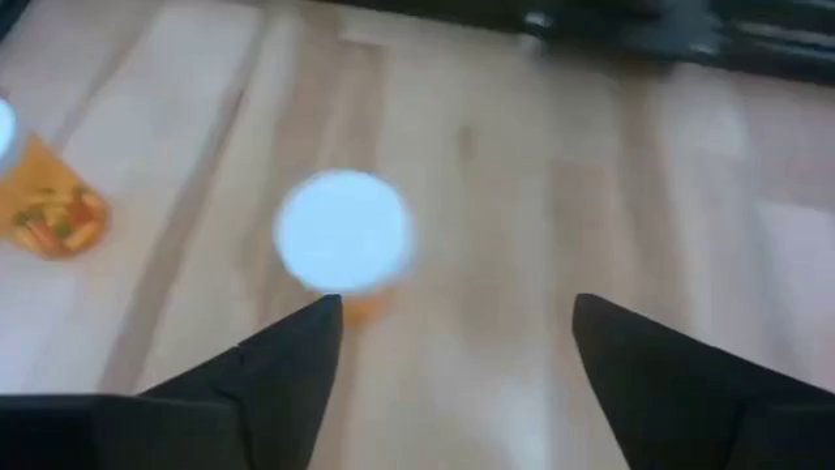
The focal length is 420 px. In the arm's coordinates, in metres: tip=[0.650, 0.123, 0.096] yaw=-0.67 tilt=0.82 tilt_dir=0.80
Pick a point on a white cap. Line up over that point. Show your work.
White cap: pixel (343, 240)
Where the gripper would land: (422, 367)
Gap right in the image ≈ -0.033 m
Gap up in the image ≈ 0.030 m
Image right, in the arm's axes = (cos(yaw), sin(yaw)) = (cos(-0.67), sin(-0.67)) = (0.784, -0.621)
Image up, in the arm's axes = (-sin(yaw), cos(yaw)) = (0.621, 0.784)
Move = gap right * image right + gap up * image up = -0.033 * (0.784, -0.621) + 0.030 * (0.621, 0.784) = (-0.007, 0.044) m
Goal = tip + move = (0.650, 0.123) + (-0.007, 0.044) = (0.643, 0.167) m
Distance to move = sqrt((-0.007)^2 + 0.044^2) = 0.045 m
Lined up already (within 0.02 m)? 0.045 >= 0.02, so no
